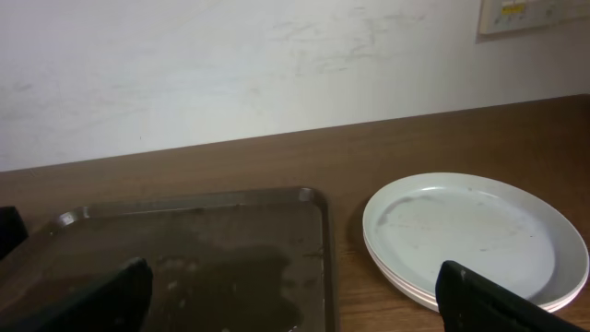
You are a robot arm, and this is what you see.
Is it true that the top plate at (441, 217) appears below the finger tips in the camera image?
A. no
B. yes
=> A
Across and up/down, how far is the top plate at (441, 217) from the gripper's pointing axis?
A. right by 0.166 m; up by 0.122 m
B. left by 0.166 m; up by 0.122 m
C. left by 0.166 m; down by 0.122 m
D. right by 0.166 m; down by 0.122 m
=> D
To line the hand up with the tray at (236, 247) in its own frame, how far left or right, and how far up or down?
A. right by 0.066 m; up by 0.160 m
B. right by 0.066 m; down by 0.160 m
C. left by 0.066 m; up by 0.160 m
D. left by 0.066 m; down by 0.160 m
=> D
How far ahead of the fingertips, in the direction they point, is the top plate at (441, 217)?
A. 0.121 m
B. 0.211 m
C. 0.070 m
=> B
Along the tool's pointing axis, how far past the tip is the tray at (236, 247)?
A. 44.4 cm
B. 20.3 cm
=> B
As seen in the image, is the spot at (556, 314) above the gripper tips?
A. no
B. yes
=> A
